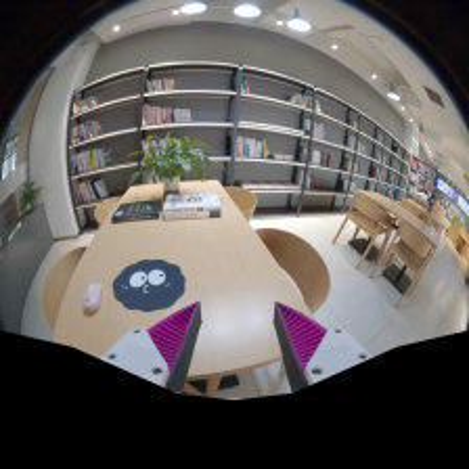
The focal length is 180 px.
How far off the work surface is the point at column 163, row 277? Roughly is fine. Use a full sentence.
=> Relative to the work surface, the height of the point at column 163, row 277 is 0 centimeters.
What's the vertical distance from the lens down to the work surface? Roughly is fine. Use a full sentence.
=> The camera is 38 centimeters above the work surface.
